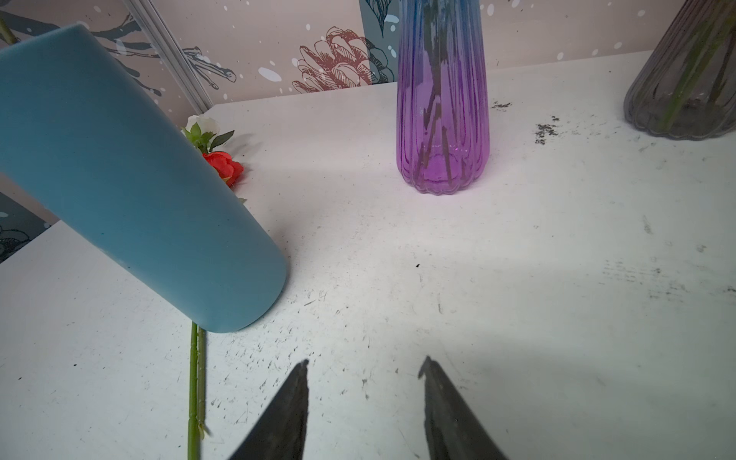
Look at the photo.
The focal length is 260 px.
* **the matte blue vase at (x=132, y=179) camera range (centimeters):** 14.9
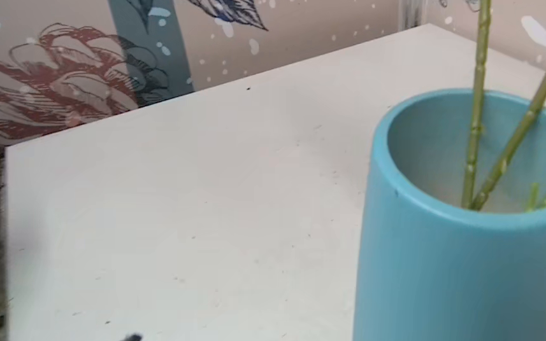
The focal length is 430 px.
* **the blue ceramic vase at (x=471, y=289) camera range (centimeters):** 11.8
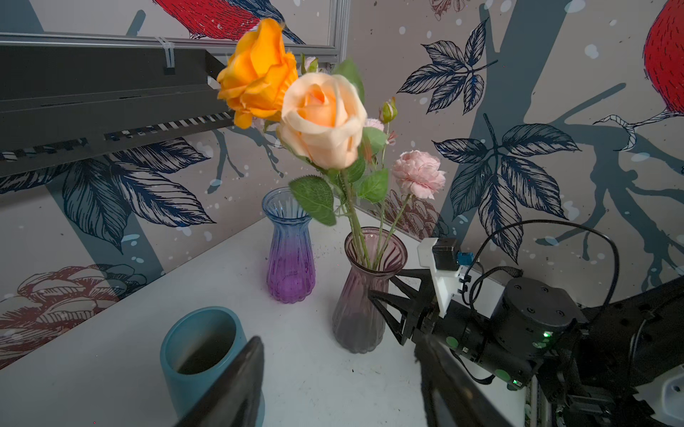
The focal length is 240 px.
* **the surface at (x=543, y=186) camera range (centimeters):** 53.3
